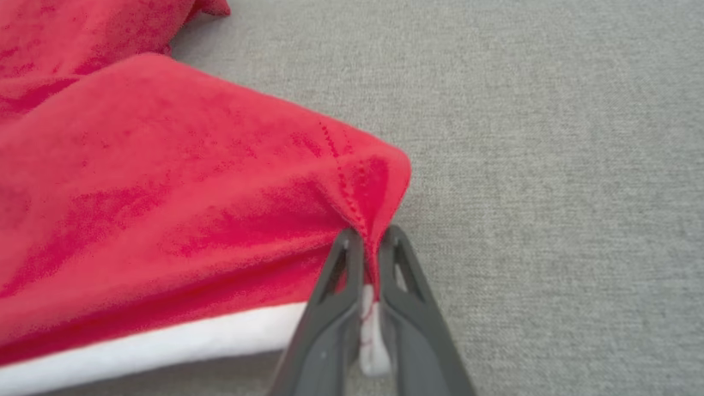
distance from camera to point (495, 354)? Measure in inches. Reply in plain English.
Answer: Judging by eye, point (495, 354) is 4.8 inches from the camera.
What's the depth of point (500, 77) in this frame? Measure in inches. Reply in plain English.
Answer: In camera coordinates, point (500, 77) has a depth of 7.6 inches.
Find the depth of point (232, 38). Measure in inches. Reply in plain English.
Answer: Point (232, 38) has a depth from the camera of 9.9 inches.
